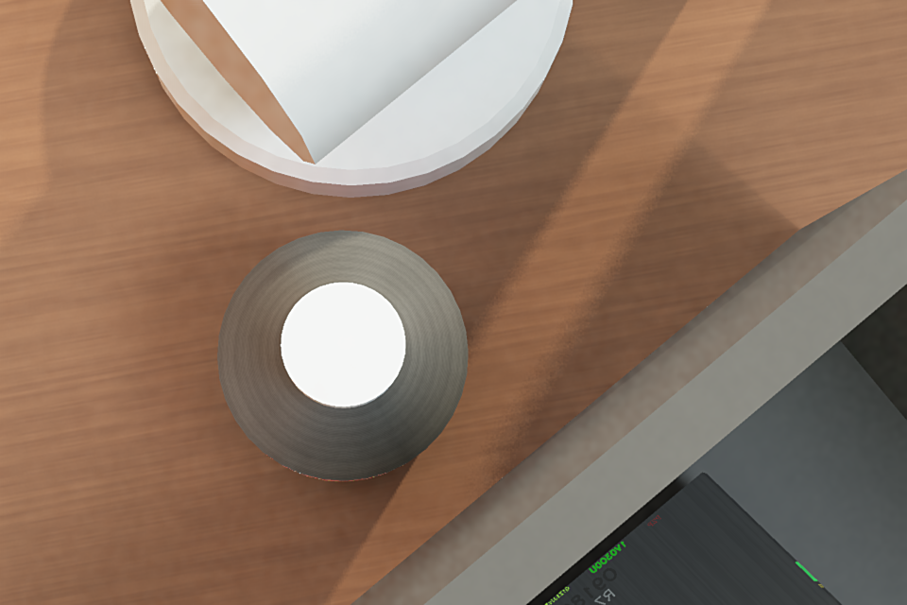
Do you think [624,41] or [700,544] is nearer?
[700,544]

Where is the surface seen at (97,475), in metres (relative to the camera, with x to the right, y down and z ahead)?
(-0.107, 0.052, 0.663)

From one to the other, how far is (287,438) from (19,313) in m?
0.141

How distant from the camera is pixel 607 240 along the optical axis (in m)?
0.677

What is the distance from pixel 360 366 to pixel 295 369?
0.016m

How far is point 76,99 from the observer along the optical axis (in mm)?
672

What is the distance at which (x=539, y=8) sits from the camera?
64.6 centimetres

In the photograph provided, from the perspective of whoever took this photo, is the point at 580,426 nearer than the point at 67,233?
Yes

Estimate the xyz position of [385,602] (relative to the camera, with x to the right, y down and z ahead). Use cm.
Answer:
(-1.7, 7.5, 54.7)

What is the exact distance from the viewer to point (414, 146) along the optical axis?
0.641 meters

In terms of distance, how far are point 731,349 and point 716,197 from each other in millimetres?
231

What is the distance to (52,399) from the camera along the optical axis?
66.4cm

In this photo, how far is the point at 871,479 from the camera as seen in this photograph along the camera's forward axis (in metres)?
0.672

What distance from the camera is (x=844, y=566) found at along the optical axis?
66.9 cm

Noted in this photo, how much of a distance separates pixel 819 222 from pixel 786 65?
0.074 metres

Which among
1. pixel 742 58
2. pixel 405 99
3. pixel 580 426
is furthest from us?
pixel 742 58

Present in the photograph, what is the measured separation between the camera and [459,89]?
643mm

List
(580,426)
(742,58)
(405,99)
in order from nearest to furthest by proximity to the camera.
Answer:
(580,426) < (405,99) < (742,58)

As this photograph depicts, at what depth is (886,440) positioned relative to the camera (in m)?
0.673

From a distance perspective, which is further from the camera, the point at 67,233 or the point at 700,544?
the point at 67,233

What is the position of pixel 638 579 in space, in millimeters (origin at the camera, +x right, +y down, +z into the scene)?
(53, 79, 628)

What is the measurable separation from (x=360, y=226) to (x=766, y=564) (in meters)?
0.162

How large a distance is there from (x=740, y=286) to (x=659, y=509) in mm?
69
